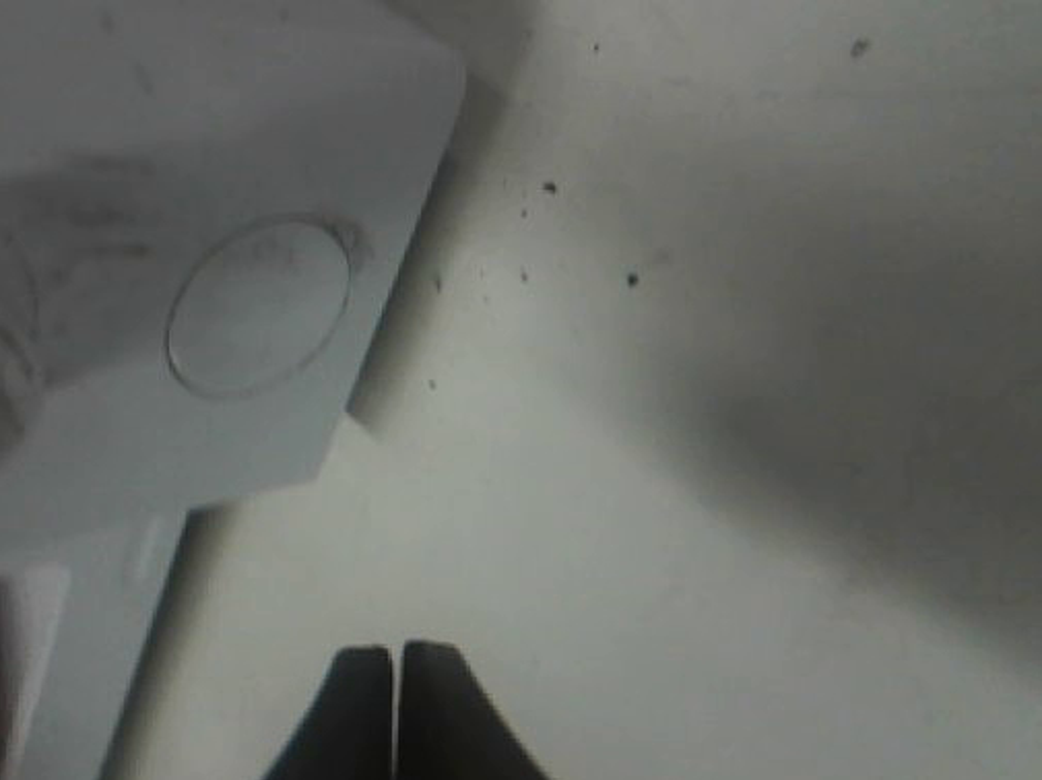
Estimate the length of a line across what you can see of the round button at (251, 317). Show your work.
Real size: about 3.4 cm
Endpoints: (202, 393), (315, 223)
Size in pixels = sqrt((315 - 202)^2 + (393 - 223)^2) = 204 px
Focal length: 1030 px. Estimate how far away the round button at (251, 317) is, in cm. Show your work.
Depth = focal length * real size / size in pixels = 1030 * 3.4 / 204 = 17.2 cm
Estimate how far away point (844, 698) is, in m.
0.156
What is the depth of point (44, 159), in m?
0.128
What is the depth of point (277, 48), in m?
0.140
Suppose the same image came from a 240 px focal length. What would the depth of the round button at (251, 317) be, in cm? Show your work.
Depth = focal length * real size / size in pixels = 240 * 3.4 / 204 = 4.0 cm
